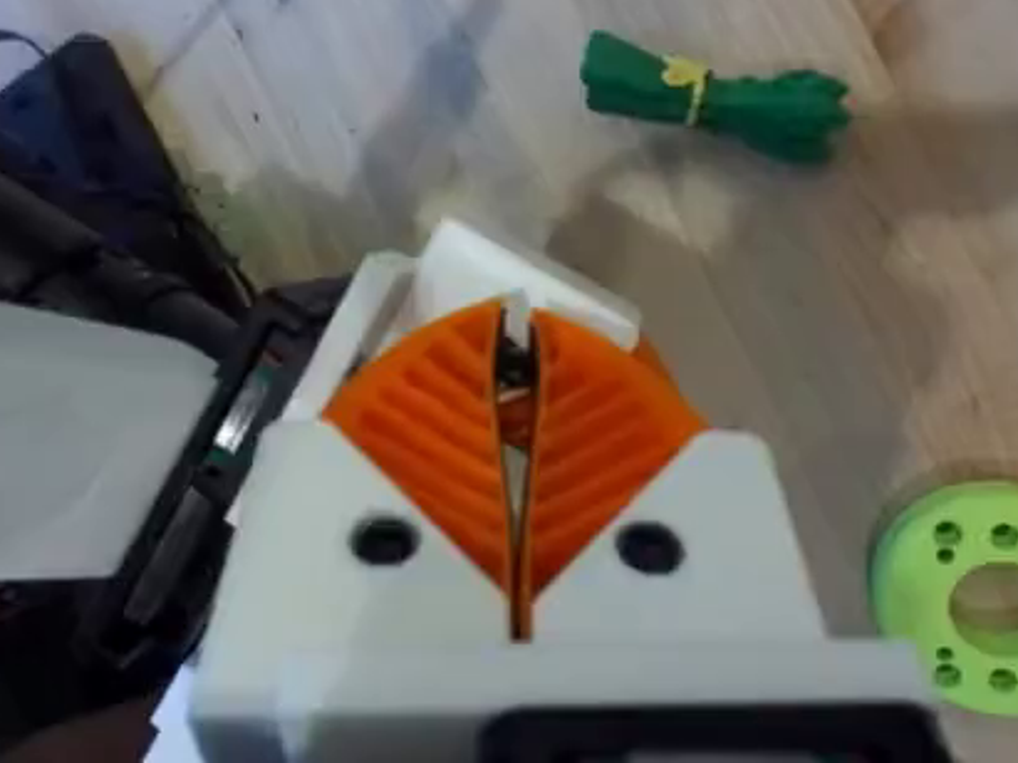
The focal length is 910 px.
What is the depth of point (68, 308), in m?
0.220
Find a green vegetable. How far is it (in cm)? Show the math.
Location: (717, 92)
Edges: (581, 75), (846, 124)
Apparent size = sqrt((846 - 581)^2 + (124 - 75)^2) = 269 px
Physical size ≈ 9.3 cm
Distance = focal length * physical size / apparent size = 910 * 9.3 / 269 = 31.5 cm
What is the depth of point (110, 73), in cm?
41.0
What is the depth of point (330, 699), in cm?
9.1
